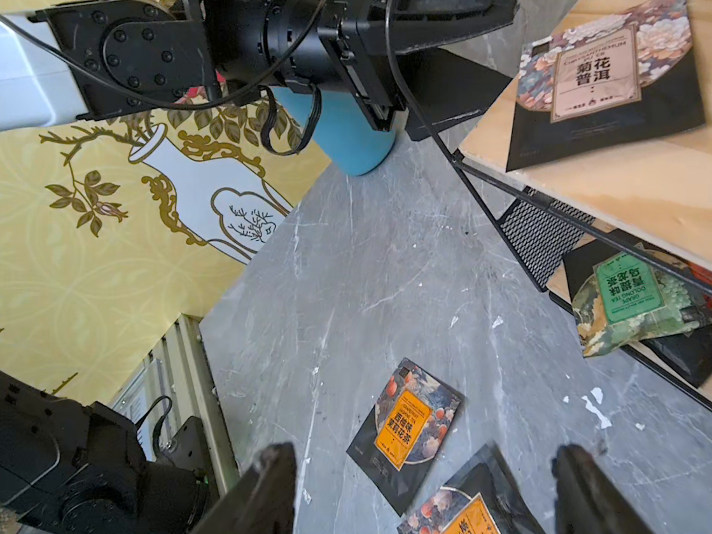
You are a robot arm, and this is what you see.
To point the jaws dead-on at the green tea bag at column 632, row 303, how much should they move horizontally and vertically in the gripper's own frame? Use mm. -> 140 mm to the right and 82 mm down
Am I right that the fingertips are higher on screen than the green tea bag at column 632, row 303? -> no
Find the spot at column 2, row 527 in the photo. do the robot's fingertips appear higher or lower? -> higher
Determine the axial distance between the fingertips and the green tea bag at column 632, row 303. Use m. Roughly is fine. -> 0.17 m
